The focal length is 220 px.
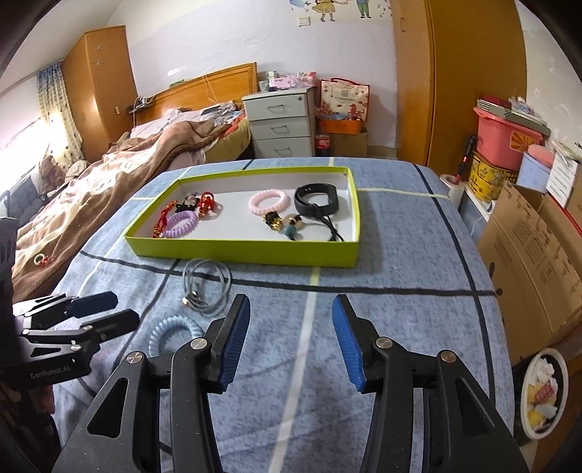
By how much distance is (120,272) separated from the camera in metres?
0.226

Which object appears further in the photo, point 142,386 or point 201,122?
point 201,122

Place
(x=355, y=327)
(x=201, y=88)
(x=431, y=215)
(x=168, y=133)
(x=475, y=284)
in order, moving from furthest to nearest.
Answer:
1. (x=201, y=88)
2. (x=168, y=133)
3. (x=431, y=215)
4. (x=475, y=284)
5. (x=355, y=327)

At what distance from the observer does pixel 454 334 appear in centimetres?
13.0

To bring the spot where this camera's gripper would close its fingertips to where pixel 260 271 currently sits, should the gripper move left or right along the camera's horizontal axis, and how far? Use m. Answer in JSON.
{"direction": "left", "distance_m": 0.027}

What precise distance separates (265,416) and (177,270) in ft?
0.560

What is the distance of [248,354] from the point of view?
148 mm

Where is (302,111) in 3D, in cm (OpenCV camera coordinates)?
(7.3, -76.4, 112.2)

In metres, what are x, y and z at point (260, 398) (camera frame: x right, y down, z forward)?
(-0.019, 0.102, 0.123)

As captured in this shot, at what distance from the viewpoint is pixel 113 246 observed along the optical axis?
27.0cm

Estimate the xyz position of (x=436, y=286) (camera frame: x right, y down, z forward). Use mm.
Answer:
(130, 37, 165)

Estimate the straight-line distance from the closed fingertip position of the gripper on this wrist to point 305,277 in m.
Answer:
0.069

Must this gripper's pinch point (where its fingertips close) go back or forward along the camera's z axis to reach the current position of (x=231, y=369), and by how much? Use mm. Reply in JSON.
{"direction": "back", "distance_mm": 54}

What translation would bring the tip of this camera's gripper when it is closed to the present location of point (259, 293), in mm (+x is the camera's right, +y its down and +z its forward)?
(-27, 6, 58)

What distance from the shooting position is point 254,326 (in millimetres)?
166

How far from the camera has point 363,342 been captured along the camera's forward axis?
0.078m

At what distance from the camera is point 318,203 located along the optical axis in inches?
10.83

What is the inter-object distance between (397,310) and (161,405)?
0.652 feet

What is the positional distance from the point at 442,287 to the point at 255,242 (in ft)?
0.565

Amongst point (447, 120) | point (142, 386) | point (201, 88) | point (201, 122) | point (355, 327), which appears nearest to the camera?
point (142, 386)

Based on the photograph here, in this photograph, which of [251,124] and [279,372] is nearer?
[279,372]

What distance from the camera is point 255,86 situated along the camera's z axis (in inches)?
53.70

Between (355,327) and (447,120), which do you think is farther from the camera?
(447,120)

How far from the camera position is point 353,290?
17.8 cm

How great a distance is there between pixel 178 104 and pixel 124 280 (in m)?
2.032

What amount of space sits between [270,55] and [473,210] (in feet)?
5.493

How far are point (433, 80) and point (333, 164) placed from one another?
77.2 centimetres
